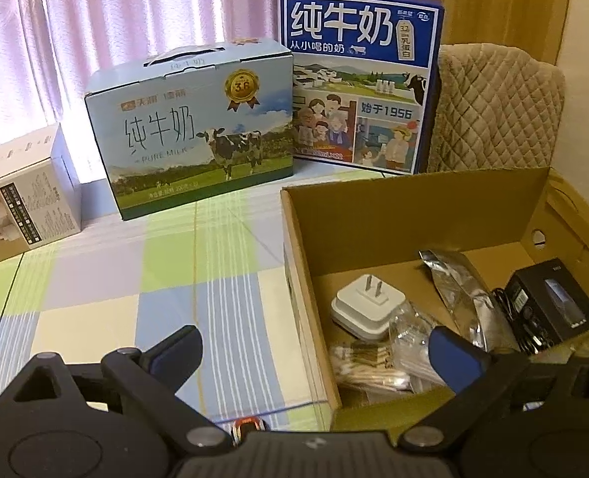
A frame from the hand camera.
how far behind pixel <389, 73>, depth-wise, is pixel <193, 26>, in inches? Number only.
26.5
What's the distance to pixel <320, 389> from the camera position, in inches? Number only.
9.1
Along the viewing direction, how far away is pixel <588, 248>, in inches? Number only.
12.6
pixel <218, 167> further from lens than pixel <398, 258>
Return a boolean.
true
